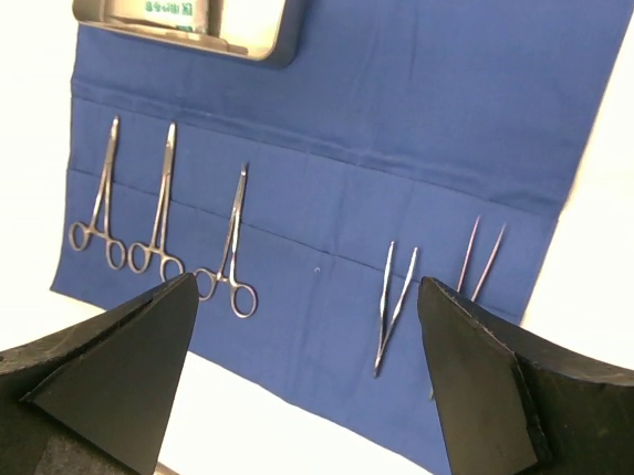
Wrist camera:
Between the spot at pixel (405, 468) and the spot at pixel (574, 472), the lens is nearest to the spot at pixel (574, 472).
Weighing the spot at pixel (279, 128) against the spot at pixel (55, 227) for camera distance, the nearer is the spot at pixel (279, 128).
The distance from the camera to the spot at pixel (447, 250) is 28.5 centimeters.
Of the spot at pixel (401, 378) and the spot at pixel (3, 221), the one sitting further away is the spot at pixel (3, 221).
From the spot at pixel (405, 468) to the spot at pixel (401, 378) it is 7.2 centimeters.
